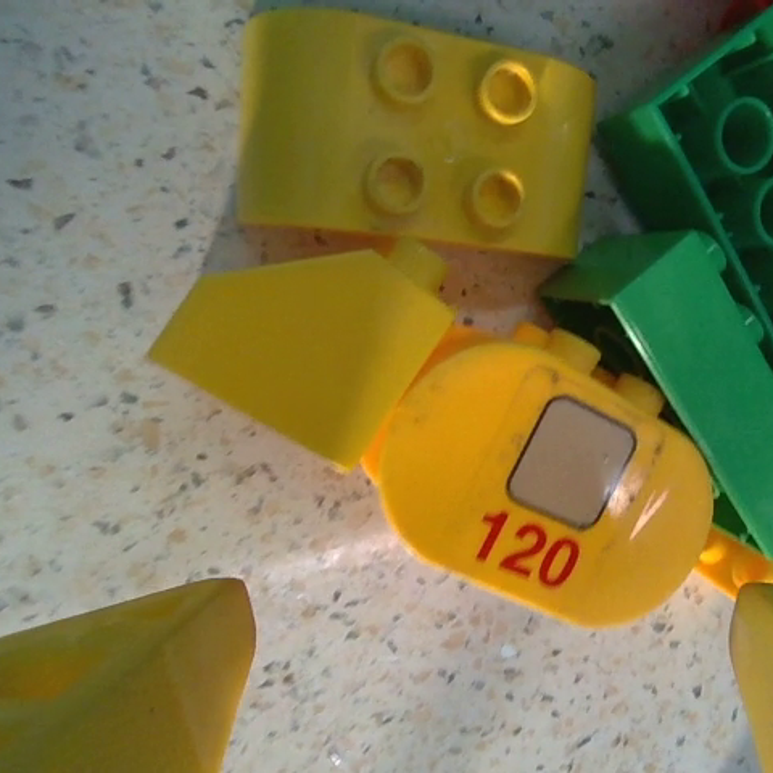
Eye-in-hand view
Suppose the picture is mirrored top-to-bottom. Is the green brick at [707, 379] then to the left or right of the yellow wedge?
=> Right.
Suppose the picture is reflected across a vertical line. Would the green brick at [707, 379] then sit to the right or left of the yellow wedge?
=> Left.
